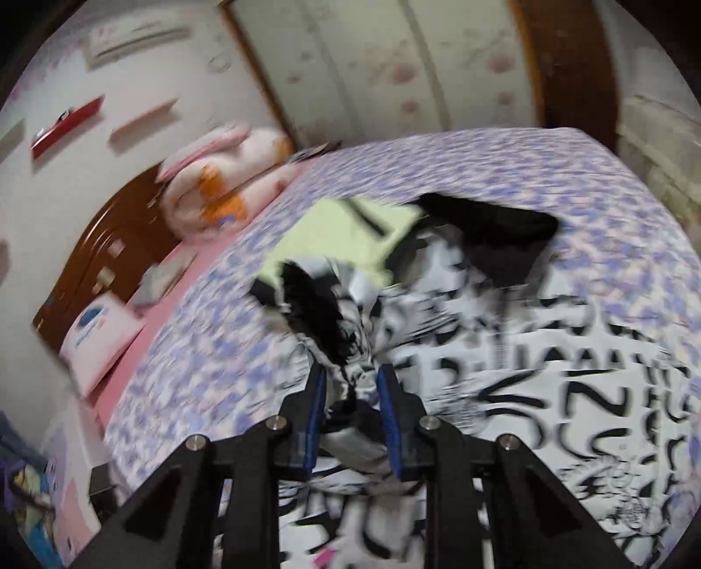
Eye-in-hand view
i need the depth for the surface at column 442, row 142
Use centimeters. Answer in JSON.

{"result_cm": 100.5}

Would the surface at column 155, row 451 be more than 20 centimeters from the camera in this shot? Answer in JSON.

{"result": true}

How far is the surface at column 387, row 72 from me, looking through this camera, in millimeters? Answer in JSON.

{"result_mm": 1372}

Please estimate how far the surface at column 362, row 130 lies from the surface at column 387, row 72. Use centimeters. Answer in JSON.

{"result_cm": 55.7}

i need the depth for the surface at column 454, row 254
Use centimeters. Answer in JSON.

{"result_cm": 39.8}

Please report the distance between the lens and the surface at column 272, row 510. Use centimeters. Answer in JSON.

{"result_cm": 4.6}

